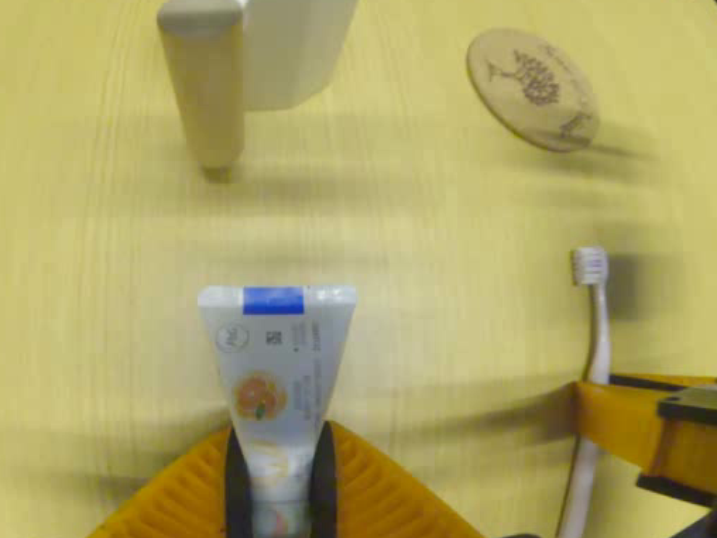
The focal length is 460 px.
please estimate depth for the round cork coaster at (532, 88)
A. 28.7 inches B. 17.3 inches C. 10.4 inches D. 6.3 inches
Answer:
C
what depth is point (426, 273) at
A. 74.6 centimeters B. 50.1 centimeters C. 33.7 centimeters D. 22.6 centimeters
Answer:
D
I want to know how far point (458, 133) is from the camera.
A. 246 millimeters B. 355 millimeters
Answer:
A
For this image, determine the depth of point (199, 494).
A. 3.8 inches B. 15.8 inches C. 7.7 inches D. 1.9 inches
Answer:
A
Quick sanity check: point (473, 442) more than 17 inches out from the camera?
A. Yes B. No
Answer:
B
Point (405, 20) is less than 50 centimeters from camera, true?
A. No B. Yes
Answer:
B
